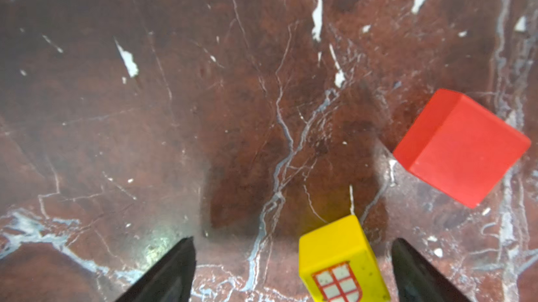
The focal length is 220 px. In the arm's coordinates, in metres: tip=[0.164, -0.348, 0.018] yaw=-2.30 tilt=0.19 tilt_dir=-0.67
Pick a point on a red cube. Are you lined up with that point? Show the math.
Red cube: at (460, 148)
Spot straight below the gripper: (292, 253)
Gap right in the picture ≈ 0.057 m
Gap up in the picture ≈ 0.047 m
Picture right, in the arm's axes = (cos(yaw), sin(yaw)) = (cos(-2.30), sin(-2.30)) = (-0.666, -0.746)
Picture up, in the arm's axes = (-sin(yaw), cos(yaw)) = (0.746, -0.666)
Move = gap right × picture right + gap up × picture up = 0.057 × (-0.666, -0.746) + 0.047 × (0.746, -0.666) = (-0.003, -0.074) m
Target = tip + move = (0.164, -0.348) + (-0.003, -0.074) = (0.161, -0.422) m
Distance to move = √((-0.003)² + (-0.074)²) = 0.074 m
Lined up (within 0.02 m)? 0.074 ≥ 0.02, so no
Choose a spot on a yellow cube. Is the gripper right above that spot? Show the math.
Yellow cube: at (338, 269)
Spot straight below the gripper: (292, 253)
Gap right in the picture ≈ 0.018 m
Gap up in the picture ≈ 0.001 m
Picture right, in the arm's axes = (cos(yaw), sin(yaw)) = (cos(-2.30), sin(-2.30)) = (-0.666, -0.746)
Picture up, in the arm's axes = (-sin(yaw), cos(yaw)) = (0.746, -0.666)
Move = gap right × picture right + gap up × picture up = 0.018 × (-0.666, -0.746) + 0.001 × (0.746, -0.666) = (-0.011, -0.014) m
Target = tip + move = (0.164, -0.348) + (-0.011, -0.014) = (0.153, -0.362) m
Distance to move = √((-0.011)² + (-0.014)²) = 0.018 m
Lined up (within 0.02 m)? 0.018 < 0.02, so yes
